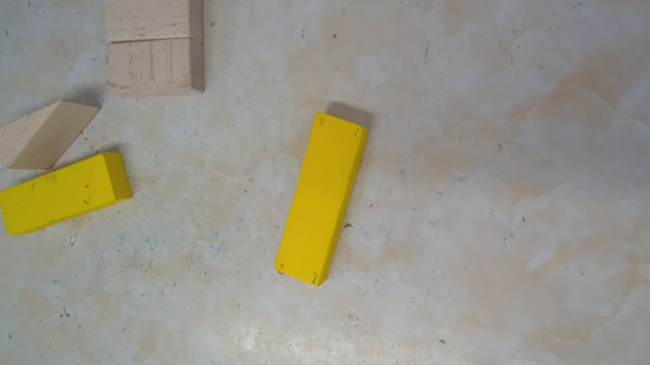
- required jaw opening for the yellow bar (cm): 3.1
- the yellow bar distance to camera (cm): 26.3
